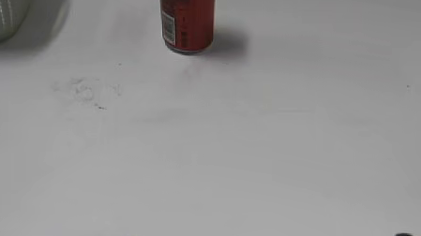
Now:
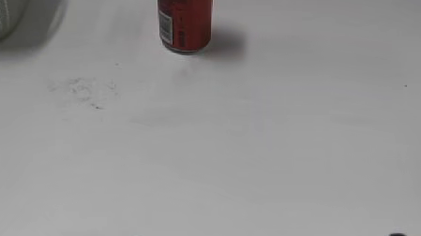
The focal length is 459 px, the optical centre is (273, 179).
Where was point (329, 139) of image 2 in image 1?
[331, 139]
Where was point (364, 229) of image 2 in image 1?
[366, 229]
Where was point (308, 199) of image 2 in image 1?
[310, 199]
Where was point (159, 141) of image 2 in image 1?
[162, 141]
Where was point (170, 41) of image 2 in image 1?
[172, 42]
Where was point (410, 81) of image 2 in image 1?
[412, 82]
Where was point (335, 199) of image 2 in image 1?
[337, 199]
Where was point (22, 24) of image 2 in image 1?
[26, 25]
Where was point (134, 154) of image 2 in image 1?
[137, 154]
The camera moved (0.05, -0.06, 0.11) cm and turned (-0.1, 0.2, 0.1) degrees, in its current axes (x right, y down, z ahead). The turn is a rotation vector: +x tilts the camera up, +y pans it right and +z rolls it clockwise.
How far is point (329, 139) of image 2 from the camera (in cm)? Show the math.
Same point in image 1: (331, 139)
Lens distortion: small
Corrected for the turn = (331, 139) rotated by (0.1, -0.2, -0.1) degrees = (329, 138)
Parallax in y = 138 - 139 = -1 px, too small to triangulate
Depth ≈ 44.9 cm
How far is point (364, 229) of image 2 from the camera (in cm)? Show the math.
Same point in image 1: (366, 229)
Lens distortion: small
Corrected for the turn = (366, 229) rotated by (0.1, -0.2, -0.1) degrees = (364, 228)
Parallax in y = 228 - 229 = -1 px, too small to triangulate
Depth ≈ 38.9 cm
